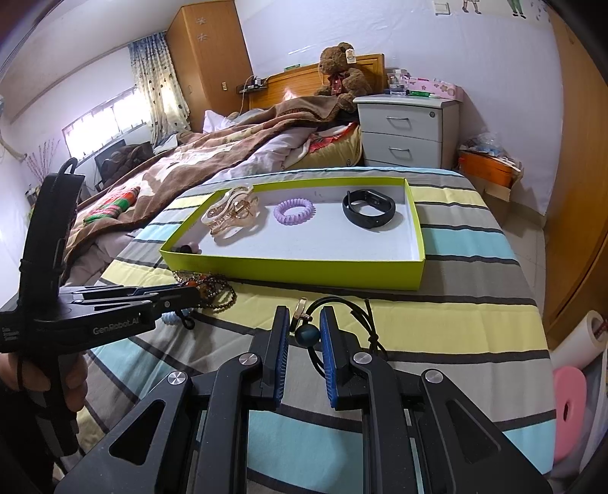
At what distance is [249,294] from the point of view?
0.679ft

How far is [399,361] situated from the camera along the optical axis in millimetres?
134

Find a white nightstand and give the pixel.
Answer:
(409,129)

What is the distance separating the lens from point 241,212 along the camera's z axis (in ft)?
0.937

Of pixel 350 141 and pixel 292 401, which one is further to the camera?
pixel 350 141

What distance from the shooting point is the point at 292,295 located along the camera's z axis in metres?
0.197

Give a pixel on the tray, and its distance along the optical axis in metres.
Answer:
[296,272], 0.191 metres

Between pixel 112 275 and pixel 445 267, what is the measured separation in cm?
44.9

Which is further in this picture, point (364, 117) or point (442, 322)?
point (364, 117)

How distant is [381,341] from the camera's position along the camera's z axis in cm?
14.9

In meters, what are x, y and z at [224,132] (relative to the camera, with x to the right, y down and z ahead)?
(-0.496, -0.784, 1.283)

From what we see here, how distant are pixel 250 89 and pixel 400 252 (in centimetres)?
218.3

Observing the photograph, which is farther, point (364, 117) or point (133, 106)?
point (133, 106)

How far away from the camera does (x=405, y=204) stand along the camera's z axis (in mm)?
258

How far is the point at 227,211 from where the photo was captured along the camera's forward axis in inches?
10.62

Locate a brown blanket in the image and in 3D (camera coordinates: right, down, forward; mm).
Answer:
(213, 155), at (-410, -457, 954)

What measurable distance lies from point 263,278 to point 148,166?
1899 mm

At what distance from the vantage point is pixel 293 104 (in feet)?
3.388

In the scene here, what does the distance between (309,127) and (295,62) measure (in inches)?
42.84

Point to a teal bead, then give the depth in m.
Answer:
(307,333), 0.110 m

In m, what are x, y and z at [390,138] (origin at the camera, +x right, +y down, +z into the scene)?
(0.376, -0.497, 0.861)

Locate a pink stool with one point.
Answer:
(570, 407)
